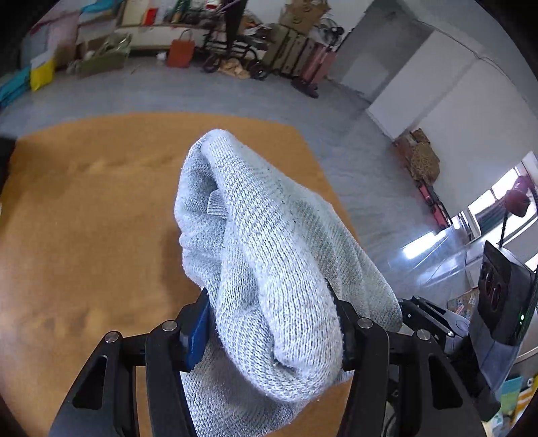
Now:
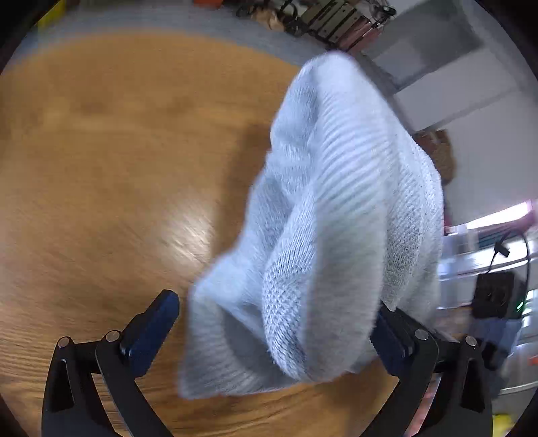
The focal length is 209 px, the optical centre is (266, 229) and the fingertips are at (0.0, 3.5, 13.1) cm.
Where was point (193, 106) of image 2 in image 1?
[172, 158]
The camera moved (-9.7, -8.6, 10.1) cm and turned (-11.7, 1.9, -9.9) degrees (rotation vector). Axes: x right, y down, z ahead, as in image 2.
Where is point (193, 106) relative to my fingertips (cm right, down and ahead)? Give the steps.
In image 1: (172, 158)
Lens distortion: too large to triangulate
Estimated depth ≈ 19.8 cm
Right of the camera ≈ -8.4 cm
Down from the camera ≈ -14.1 cm
From the fingertips = (right, down, depth) - fingertips = (-8.4, -14.1, 19.8) - (0.0, 3.5, 13.1) = (-8.4, -17.6, 6.7) cm
Between the fingers? no
